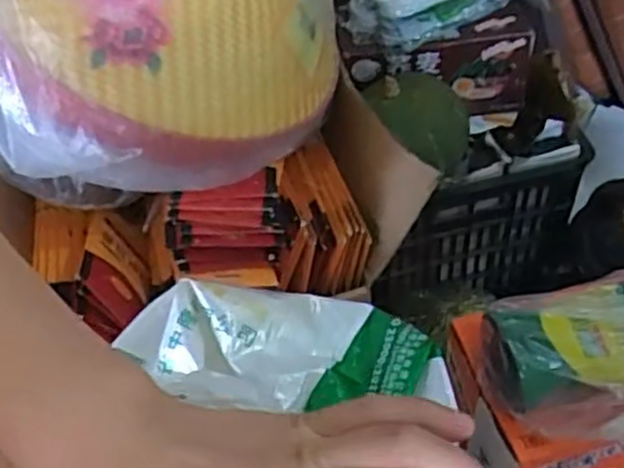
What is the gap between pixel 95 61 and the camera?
65.5 centimetres

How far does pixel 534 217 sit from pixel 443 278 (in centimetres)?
16.2

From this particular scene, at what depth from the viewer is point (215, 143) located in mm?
715

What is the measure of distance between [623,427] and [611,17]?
967 millimetres

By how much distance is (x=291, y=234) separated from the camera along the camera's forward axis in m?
0.78

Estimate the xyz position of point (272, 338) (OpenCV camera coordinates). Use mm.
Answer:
(-33, 86, 613)

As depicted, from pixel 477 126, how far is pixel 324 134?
270 millimetres

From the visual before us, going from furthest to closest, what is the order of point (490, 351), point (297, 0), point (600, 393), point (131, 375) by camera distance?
point (297, 0)
point (490, 351)
point (600, 393)
point (131, 375)

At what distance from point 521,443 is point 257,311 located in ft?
0.86

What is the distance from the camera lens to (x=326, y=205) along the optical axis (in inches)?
33.29

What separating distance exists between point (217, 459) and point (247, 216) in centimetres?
50.4

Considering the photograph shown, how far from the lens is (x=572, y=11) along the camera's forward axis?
1335 millimetres

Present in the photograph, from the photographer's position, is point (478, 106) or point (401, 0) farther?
point (478, 106)

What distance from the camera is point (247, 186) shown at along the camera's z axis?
0.74m

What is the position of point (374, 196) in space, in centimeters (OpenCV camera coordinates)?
(6.9, -4.2, 81.7)

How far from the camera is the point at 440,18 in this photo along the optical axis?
0.94 meters

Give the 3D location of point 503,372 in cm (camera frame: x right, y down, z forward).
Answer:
(17.0, 12.2, 65.6)

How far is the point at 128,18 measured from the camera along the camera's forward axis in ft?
2.20

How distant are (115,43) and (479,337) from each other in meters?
0.43

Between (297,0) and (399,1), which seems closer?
(297,0)

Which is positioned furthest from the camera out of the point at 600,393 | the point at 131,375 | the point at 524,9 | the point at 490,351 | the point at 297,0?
the point at 524,9

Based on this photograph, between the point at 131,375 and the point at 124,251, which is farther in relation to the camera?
the point at 124,251

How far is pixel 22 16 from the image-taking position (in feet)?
2.07
